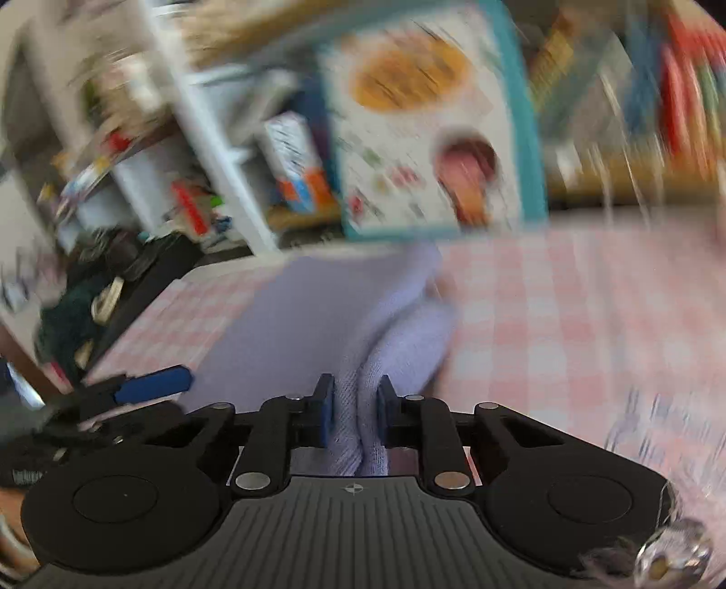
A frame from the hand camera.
Q1. depth from camera for pixel [267, 57]
A. 79 cm
B. 44 cm
A1. B. 44 cm

Q2. Give me the range from the camera to the checked tablecloth at [566, 317].
A. 22 cm
B. 11 cm
A2. A. 22 cm

Q3. Is pixel [544, 110] farther from the camera than pixel [66, 239]?
A. No
B. Yes
A3. A. No

